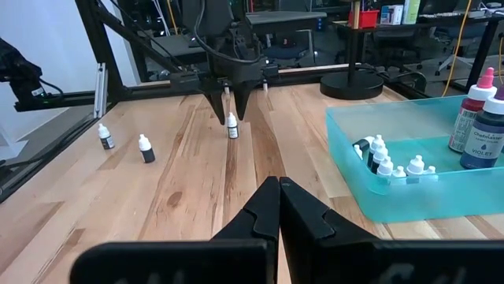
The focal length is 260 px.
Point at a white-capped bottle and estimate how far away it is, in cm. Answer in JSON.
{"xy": [104, 133], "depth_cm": 46.6}
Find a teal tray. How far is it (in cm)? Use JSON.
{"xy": [457, 192], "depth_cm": 25.7}
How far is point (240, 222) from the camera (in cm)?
6.6
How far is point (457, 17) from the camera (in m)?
1.990
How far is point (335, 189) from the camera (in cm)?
32.9
